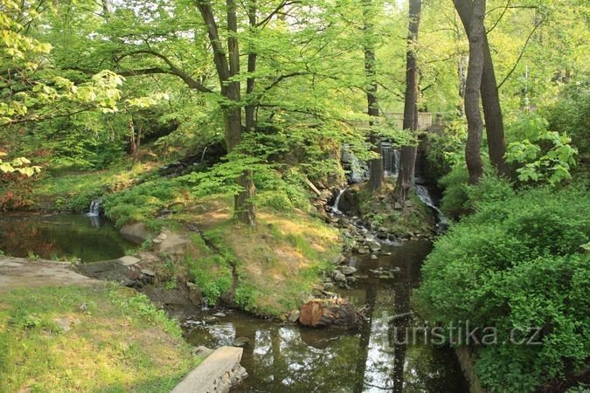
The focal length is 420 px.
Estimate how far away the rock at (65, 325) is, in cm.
563.5
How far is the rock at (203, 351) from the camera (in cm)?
626.6
